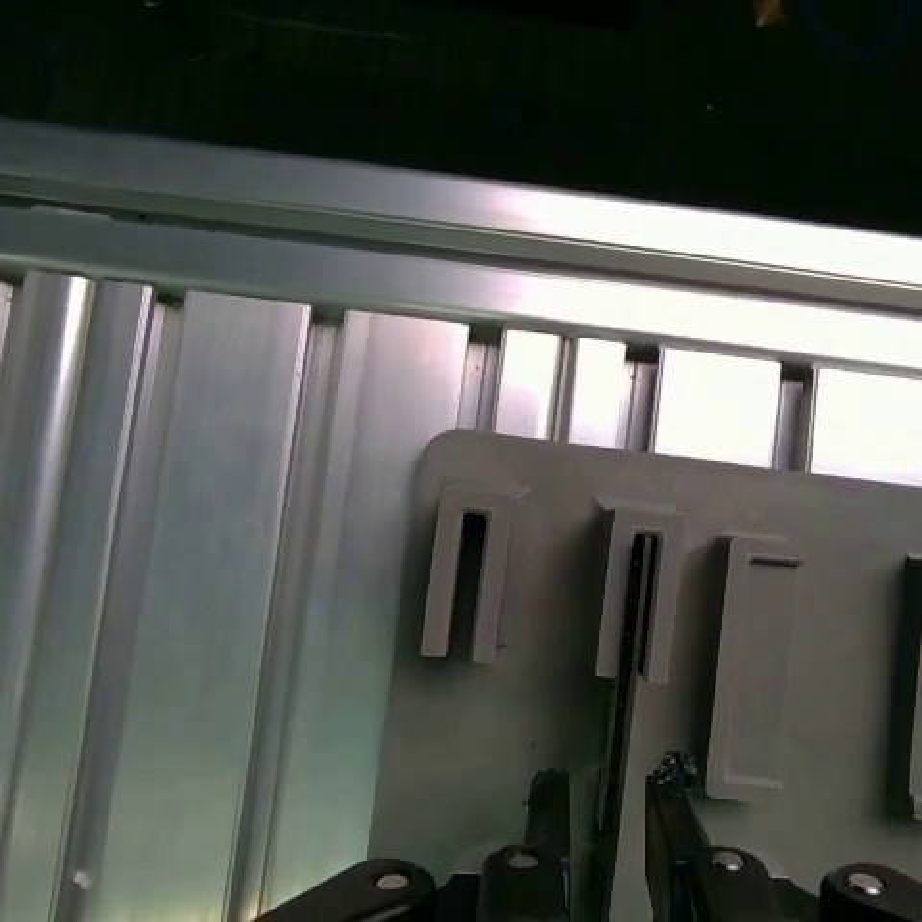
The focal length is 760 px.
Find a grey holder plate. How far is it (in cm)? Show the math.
Position in the image: (871, 663)
Edges: (771, 857), (818, 479)
Size in the image = sqrt((818 - 771)**2 + (857 - 479)**2) = 381 px
True size ~ 9.1 cm
Depth = focal length * true size / size in the image = 760 * 9.1 / 381 = 18.2 cm
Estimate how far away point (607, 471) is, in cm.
18.3
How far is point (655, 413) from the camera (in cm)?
18.9
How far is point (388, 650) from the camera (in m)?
0.182
